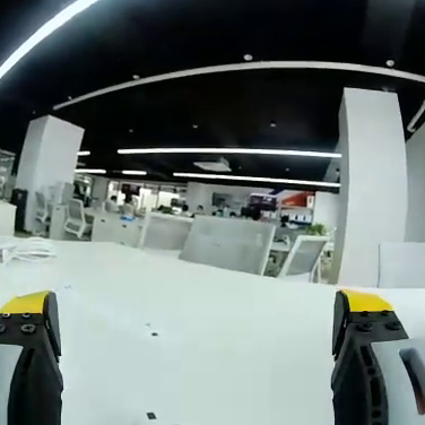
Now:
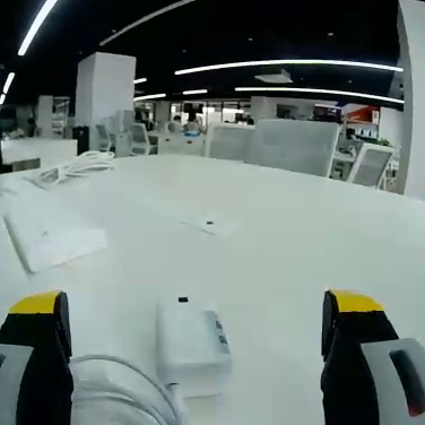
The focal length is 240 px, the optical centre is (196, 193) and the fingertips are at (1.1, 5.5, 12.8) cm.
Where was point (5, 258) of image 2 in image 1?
out of view
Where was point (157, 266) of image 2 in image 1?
[113, 378]
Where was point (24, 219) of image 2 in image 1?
out of view
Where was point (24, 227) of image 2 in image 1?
out of view
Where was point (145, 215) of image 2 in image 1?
[89, 322]
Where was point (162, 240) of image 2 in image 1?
[111, 351]
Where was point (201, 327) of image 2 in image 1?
out of view
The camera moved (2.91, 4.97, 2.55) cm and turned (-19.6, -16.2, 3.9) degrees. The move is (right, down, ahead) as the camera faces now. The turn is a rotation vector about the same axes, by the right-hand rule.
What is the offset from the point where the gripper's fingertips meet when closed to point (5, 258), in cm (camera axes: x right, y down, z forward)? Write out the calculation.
In image 1: out of view, so can't triangulate
Depth by eye ≈ 20.2 cm
Right of the camera ≈ -21.9 cm
Down from the camera ≈ 7.5 cm
From the fingertips = (right, down, depth) - fingertips = (-21.9, 7.5, 20.2) - (1.1, 5.5, 12.8) = (-23.0, 2.0, 7.4) cm
Between the fingers? no
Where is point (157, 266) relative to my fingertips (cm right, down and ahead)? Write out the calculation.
In image 1: (113, 378)
Lens distortion: too large to triangulate
Depth by eye ≈ 23.5 cm
Right of the camera ≈ -4.0 cm
Down from the camera ≈ 7.5 cm
From the fingertips = (right, down, depth) - fingertips = (-4.0, 7.5, 23.5) - (1.1, 5.5, 12.8) = (-5.1, 2.0, 10.7) cm
Between the fingers? no
